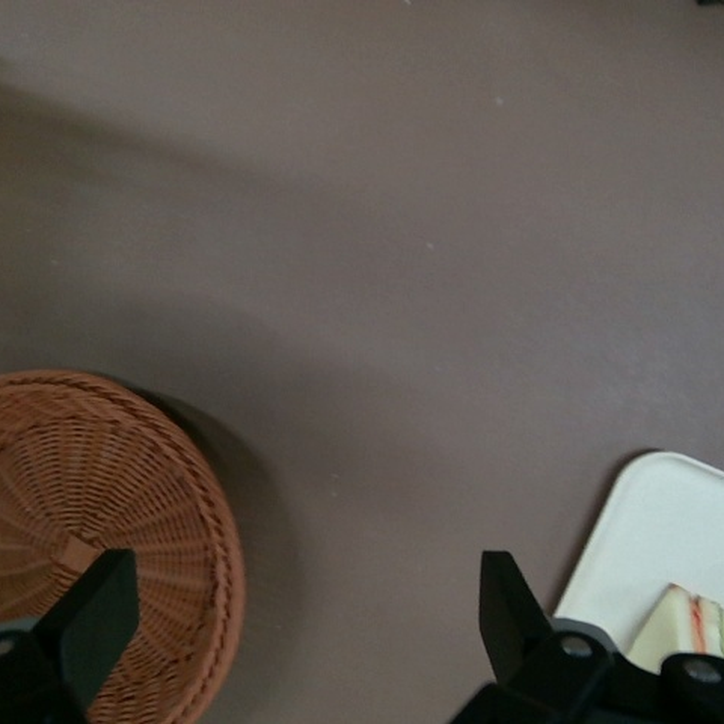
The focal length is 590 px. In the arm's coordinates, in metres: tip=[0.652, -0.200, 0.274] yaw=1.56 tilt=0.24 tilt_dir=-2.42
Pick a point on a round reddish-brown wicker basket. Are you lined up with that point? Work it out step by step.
Round reddish-brown wicker basket: at (52, 528)
Where the gripper would land: (397, 443)
Gap right in the image ≈ -0.274 m
Gap up in the image ≈ -0.067 m
Image right, in the arm's axes = (cos(yaw), sin(yaw)) = (cos(1.56), sin(1.56)) = (0.011, 1.000)
Image up, in the arm's axes = (-sin(yaw), cos(yaw)) = (-1.000, 0.011)
Move = gap right × image right + gap up × image up = -0.274 × (0.011, 1.000) + (-0.067) × (-1.000, 0.011) = (0.064, -0.275) m
New position = tip + move = (0.652, -0.200) + (0.064, -0.275) = (0.716, -0.475) m
Length of the move = √(0.064² + (-0.275)²) = 0.282 m
Lined up (within 0.02 m)? 0.282 ≥ 0.02, so no
